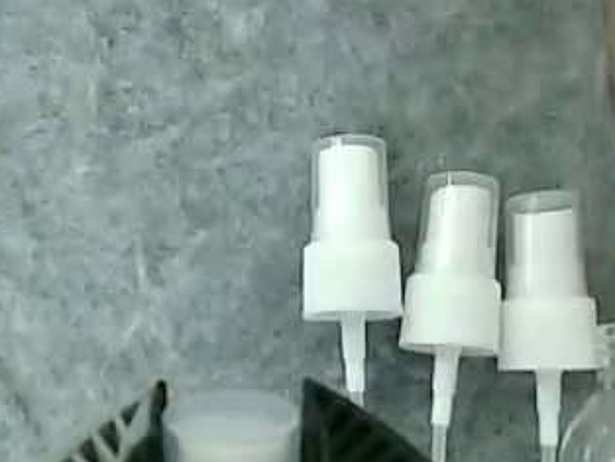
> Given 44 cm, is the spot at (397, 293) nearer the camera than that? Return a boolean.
True
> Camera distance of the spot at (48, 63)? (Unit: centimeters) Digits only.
20.8
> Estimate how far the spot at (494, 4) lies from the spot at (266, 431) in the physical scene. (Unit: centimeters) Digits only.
13.0
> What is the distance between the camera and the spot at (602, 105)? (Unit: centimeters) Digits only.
21.1
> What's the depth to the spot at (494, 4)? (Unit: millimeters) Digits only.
214
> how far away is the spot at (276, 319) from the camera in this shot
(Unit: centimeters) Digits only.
20.1
